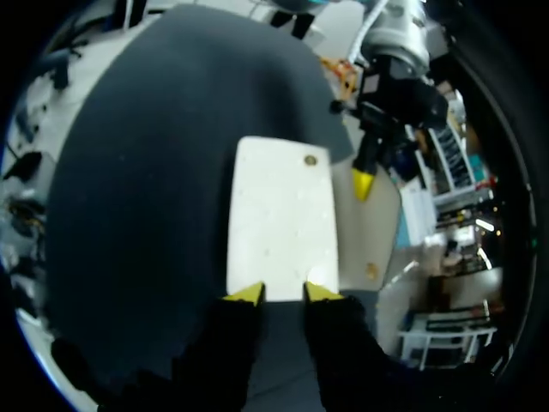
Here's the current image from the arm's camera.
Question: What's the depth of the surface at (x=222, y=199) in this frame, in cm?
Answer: 24.6 cm

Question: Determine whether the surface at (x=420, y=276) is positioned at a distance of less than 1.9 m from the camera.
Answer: No

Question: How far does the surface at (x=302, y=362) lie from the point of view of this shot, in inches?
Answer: 10.0 in

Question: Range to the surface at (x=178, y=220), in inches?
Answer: 8.0 in

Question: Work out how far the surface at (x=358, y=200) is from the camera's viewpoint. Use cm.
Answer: 22.8 cm

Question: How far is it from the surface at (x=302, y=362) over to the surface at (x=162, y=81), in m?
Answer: 0.574 m

